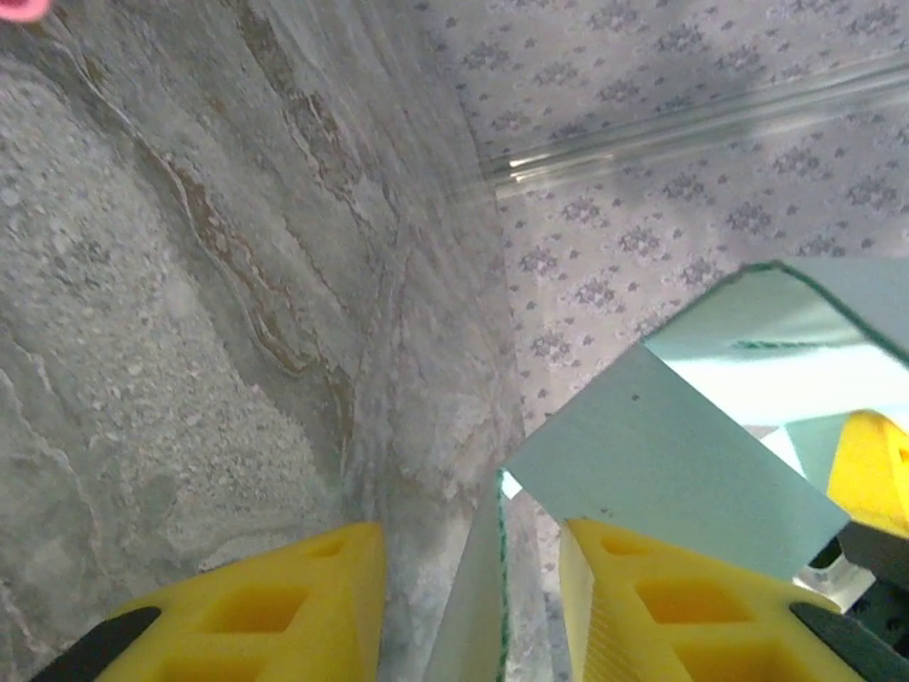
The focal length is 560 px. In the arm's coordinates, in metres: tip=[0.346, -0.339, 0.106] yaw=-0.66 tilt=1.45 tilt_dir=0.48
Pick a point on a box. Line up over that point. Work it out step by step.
Box: pixel (668, 455)
Where the gripper would land: (62, 587)
Gap right in the picture ≈ 0.033 m
Gap up in the picture ≈ 0.028 m
Picture right, in the arm's axes = (cos(yaw), sin(yaw)) = (cos(-0.66), sin(-0.66)) = (0.790, -0.613)
Picture up, in the arm's axes = (-sin(yaw), cos(yaw)) = (0.613, 0.790)
Move = gap right × picture right + gap up × picture up = 0.033 × (0.790, -0.613) + 0.028 × (0.613, 0.790) = (0.043, 0.002) m
New position = tip + move = (0.346, -0.339) + (0.043, 0.002) = (0.389, -0.337) m
Length of the move = √(0.043² + 0.002²) = 0.043 m
Already lined up (within 0.02 m)? 0.043 ≥ 0.02, so no
